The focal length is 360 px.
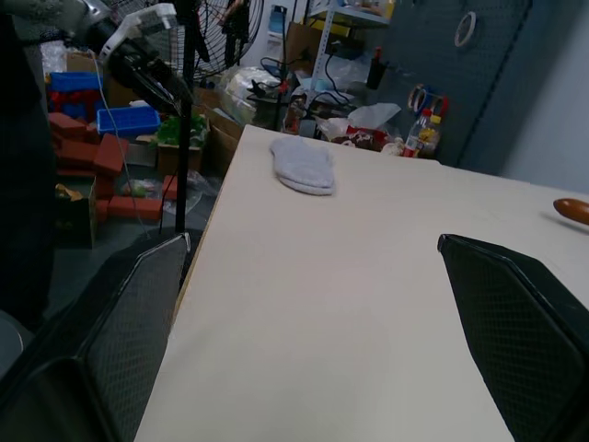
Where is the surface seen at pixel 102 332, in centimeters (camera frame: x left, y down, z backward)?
(3.1, 1.9, -5.8)

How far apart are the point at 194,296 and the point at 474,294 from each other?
210mm

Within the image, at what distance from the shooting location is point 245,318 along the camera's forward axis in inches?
9.75

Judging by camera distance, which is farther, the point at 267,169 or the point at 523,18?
the point at 523,18

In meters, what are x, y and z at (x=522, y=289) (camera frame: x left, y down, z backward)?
(-0.043, 0.014, -0.068)

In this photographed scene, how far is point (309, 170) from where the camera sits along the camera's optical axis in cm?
51.2

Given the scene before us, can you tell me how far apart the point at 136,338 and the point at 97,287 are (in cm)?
1.2

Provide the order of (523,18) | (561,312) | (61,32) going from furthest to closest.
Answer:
(523,18) > (61,32) > (561,312)

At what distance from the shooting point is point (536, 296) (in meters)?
0.065

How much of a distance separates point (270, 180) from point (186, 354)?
30.6cm

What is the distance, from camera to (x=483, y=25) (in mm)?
1078

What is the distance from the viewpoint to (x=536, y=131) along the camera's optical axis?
0.991 m

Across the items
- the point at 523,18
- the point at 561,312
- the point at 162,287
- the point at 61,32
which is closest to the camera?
the point at 561,312

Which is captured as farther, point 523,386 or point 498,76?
point 498,76

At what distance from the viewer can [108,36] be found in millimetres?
401

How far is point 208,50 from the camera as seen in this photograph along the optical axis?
78.4 cm

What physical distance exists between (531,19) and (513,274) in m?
1.144

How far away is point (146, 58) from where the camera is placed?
421mm

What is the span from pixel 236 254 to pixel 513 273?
0.264 meters

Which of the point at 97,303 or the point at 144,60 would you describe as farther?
the point at 144,60

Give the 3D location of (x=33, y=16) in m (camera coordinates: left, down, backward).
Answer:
(0.271, -0.209, -0.370)

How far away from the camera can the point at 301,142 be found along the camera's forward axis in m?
0.606
